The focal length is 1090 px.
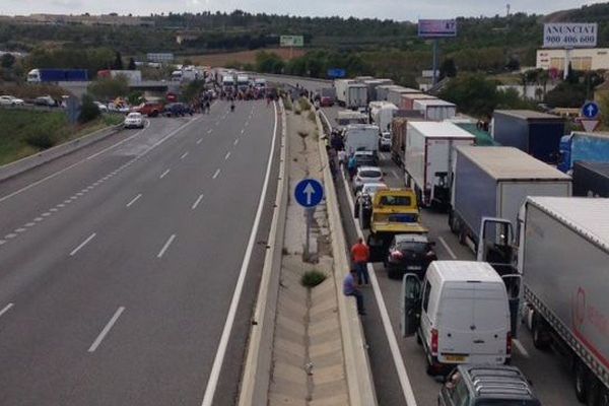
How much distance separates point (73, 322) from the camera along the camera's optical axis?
20078 millimetres

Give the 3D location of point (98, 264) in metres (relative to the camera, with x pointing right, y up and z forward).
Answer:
(-4.88, -1.46, 25.89)

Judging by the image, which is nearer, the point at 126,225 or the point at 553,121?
the point at 126,225

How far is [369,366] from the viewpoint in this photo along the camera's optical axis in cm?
1725

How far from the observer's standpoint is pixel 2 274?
80.9ft

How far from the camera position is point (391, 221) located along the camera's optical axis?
29.0m

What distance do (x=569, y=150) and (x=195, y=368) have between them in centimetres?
2326

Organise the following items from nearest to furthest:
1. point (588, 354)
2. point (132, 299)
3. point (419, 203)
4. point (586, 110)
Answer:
point (588, 354)
point (132, 299)
point (586, 110)
point (419, 203)

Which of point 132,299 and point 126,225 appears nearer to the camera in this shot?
point 132,299

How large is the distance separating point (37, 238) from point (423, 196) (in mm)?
12944

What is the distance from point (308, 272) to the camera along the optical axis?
2612 centimetres

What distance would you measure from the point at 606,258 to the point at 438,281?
10.8ft

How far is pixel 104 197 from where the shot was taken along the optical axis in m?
38.8

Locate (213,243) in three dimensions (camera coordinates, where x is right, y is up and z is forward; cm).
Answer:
(-242, -107, 2908)

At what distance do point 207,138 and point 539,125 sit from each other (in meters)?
29.4

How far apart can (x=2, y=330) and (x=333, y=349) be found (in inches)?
234

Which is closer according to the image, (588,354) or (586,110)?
(588,354)

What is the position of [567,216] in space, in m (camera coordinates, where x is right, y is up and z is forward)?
(4.03, -0.21, 16.69)

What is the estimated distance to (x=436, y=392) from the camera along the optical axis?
53.8ft

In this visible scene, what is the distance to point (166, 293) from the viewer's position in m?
22.7

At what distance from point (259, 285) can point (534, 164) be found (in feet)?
25.0

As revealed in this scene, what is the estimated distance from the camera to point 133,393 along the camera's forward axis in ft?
51.5

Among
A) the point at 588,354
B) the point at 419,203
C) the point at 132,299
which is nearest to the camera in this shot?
the point at 588,354
